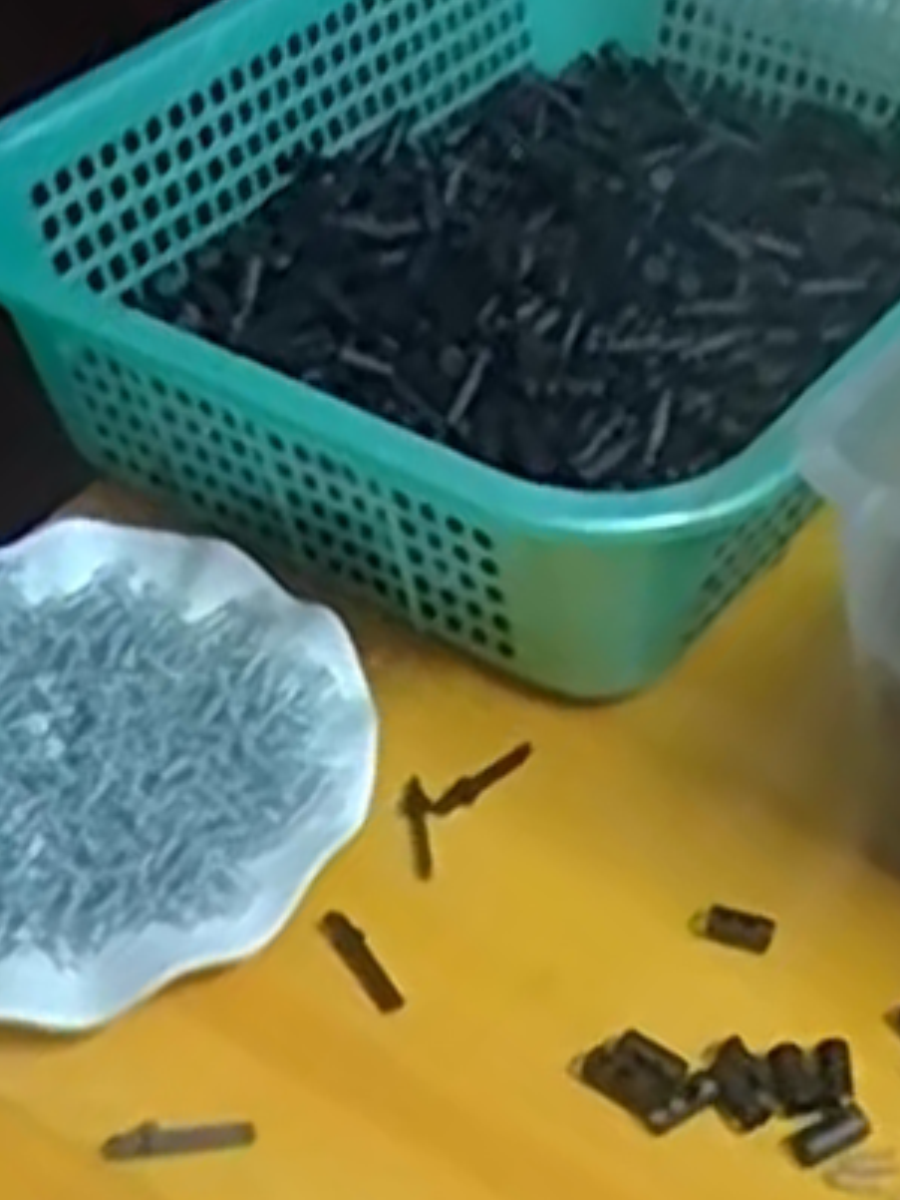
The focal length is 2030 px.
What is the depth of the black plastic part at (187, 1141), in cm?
50.3
